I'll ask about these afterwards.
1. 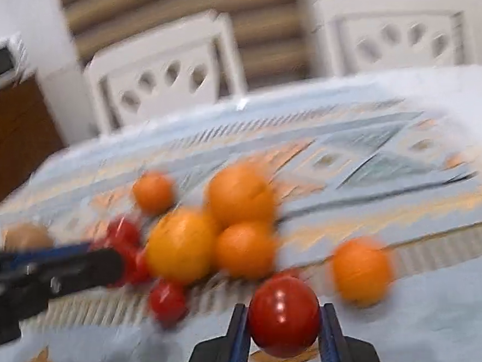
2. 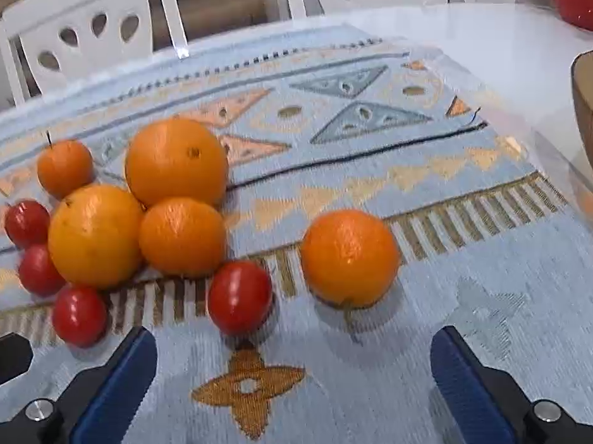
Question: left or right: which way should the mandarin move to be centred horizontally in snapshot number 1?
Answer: left

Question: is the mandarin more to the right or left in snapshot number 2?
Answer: left

